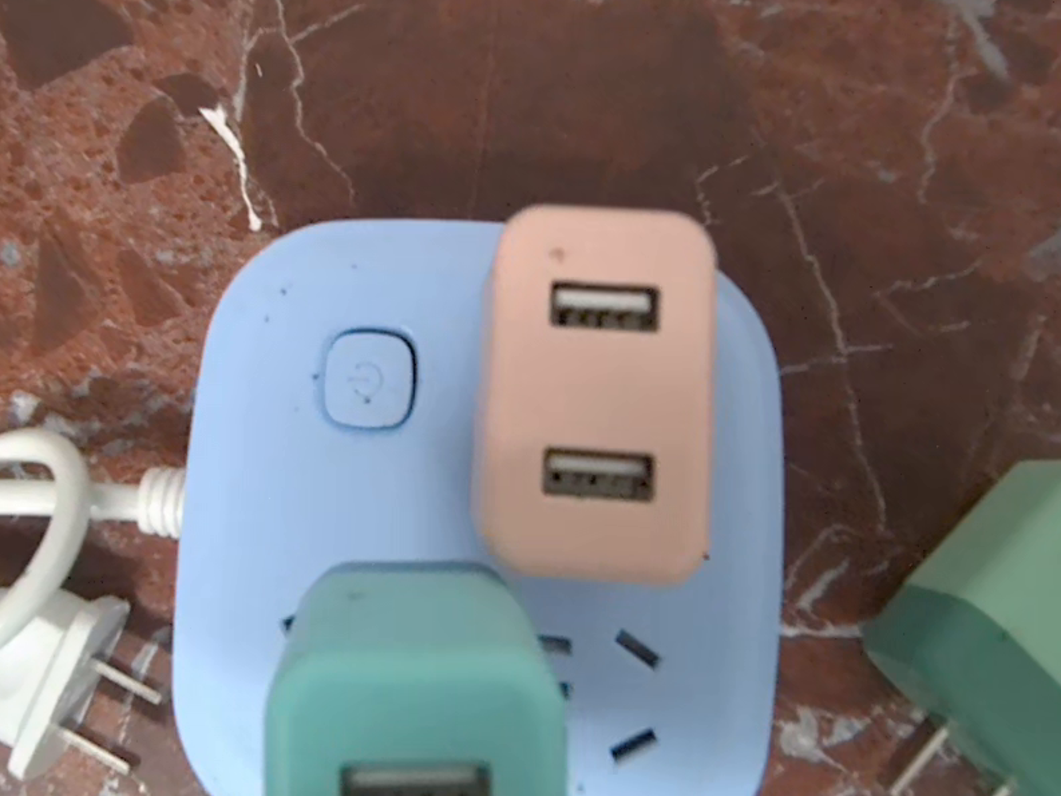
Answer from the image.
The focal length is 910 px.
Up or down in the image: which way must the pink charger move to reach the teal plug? down
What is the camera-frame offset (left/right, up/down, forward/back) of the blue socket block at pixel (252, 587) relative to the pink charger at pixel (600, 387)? left: 1.9 in, down: 1.3 in and forward: 1.9 in
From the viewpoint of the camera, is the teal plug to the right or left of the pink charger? left
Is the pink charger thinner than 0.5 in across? no
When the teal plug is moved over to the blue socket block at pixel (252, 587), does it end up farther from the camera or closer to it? farther
